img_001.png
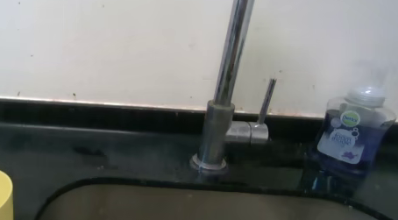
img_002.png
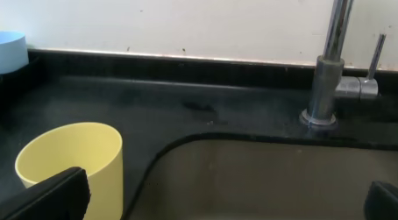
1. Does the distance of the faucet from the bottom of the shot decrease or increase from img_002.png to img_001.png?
Decrease.
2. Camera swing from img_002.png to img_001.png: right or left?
Right.
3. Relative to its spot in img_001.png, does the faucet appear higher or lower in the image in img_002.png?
Higher.
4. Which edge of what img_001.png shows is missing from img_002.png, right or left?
Right.
